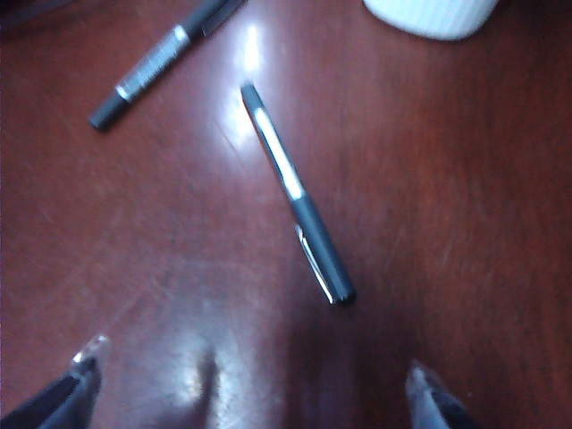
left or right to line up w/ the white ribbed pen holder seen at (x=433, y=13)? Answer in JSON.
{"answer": "right"}

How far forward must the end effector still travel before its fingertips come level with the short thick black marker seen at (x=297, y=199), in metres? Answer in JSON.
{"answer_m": 0.123}

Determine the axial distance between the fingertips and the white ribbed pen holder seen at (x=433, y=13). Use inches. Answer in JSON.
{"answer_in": 8.1}

